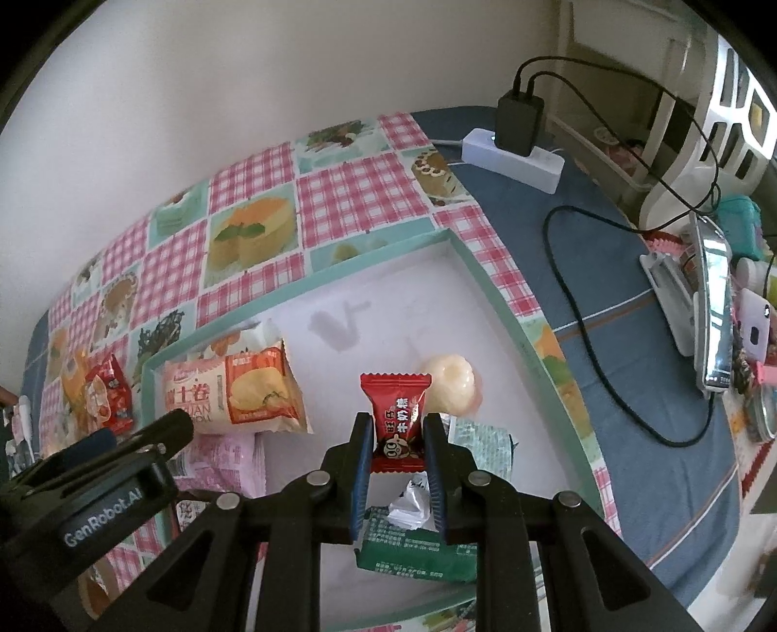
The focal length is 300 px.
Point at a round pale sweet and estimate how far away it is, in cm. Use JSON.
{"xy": [451, 391], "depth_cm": 15.6}
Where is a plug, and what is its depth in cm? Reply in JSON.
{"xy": [519, 113], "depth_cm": 20.4}
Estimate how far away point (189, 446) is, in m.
0.149
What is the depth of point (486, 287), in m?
0.197
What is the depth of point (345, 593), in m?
0.140
